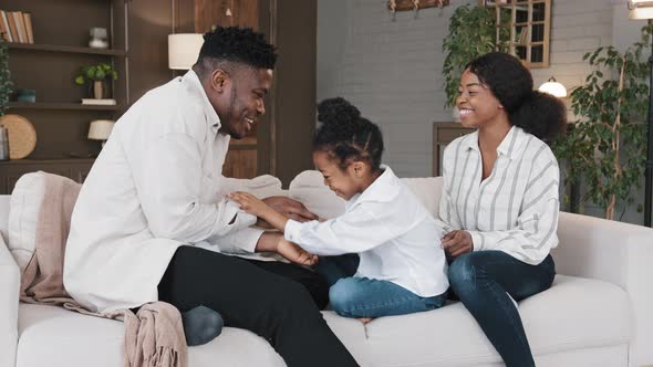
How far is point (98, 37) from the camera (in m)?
6.312
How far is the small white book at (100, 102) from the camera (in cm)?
629.7
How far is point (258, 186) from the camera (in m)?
3.055
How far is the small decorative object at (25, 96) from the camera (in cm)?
597.7
